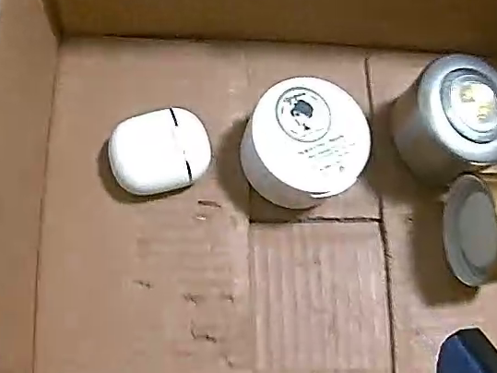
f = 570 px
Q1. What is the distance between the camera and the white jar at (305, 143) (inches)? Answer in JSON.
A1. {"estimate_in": 11.5}

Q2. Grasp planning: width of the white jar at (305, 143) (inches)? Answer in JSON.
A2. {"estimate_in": 2.6}

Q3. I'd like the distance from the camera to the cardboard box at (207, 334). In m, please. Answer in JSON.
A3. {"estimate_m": 0.290}

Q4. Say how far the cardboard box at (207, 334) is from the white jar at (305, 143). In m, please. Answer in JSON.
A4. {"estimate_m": 0.113}

